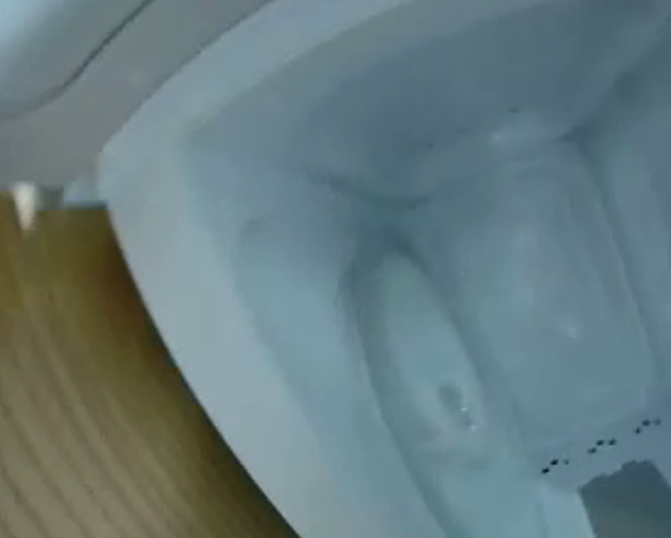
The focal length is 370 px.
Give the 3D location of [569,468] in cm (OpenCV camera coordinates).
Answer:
(19.0, 16.7, 23.8)

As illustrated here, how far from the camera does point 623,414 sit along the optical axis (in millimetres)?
233

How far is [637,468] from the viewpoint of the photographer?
0.631 ft

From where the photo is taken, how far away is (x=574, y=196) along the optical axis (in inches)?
9.88

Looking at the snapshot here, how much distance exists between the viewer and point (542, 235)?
0.26 metres

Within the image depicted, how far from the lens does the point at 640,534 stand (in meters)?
0.14

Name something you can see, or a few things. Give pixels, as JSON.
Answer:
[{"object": "pale round disc", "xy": [424, 363]}]

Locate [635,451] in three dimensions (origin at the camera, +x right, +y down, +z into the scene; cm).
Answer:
(23.7, 14.2, 20.6)

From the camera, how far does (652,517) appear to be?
14.7 centimetres

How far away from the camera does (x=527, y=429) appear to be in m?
0.27

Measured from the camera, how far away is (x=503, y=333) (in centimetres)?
27.8
